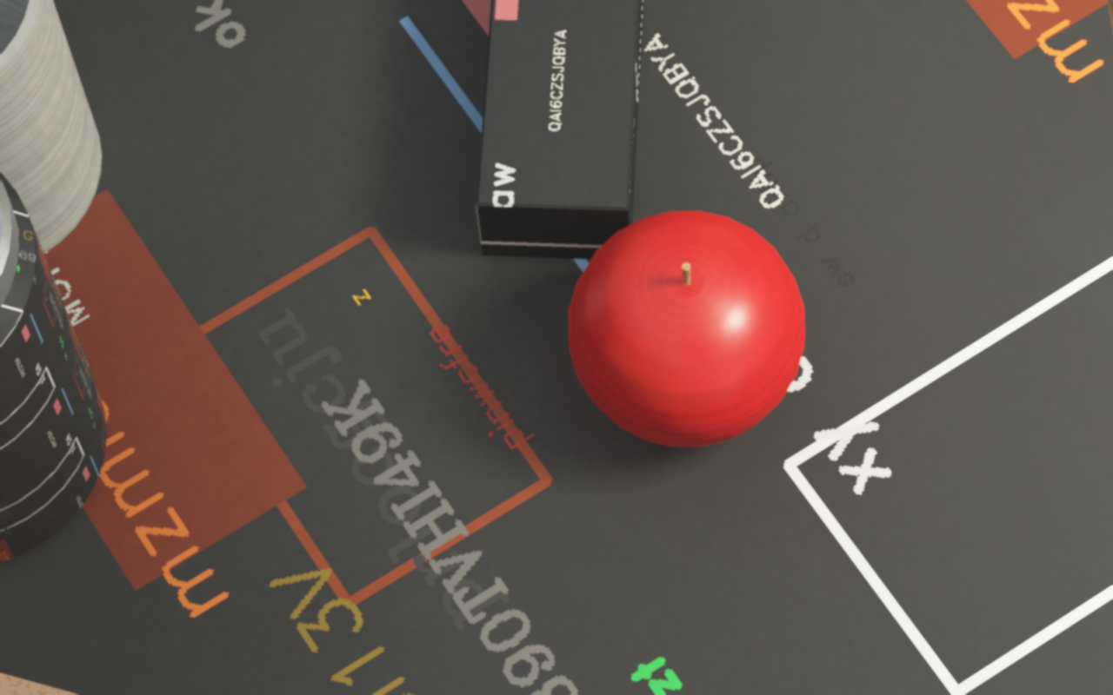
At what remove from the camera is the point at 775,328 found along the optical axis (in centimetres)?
98.7

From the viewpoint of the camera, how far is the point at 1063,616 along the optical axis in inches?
39.55

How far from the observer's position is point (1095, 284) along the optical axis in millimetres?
1049

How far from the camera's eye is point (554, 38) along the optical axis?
1.050 meters

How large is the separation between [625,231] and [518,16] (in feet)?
0.301

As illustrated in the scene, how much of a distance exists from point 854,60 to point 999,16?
5.0 cm

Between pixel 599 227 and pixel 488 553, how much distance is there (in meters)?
0.106

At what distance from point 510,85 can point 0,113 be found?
0.159 meters

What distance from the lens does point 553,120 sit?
3.407 ft

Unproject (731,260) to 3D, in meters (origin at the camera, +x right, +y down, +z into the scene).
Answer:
(0.051, -0.026, 0.987)

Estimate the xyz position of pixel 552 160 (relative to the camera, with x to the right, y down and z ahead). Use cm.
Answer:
(-0.1, -5.7, 103.3)

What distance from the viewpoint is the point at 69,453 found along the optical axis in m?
0.993

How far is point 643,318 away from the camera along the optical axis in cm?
98.1

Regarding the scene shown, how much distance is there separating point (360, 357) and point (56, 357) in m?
0.122

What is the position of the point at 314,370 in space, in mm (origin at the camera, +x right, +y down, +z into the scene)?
(-75, 7, 1047)

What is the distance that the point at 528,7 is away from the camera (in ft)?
3.463

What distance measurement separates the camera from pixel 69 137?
3.396 feet

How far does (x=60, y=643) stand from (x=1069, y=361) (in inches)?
12.54
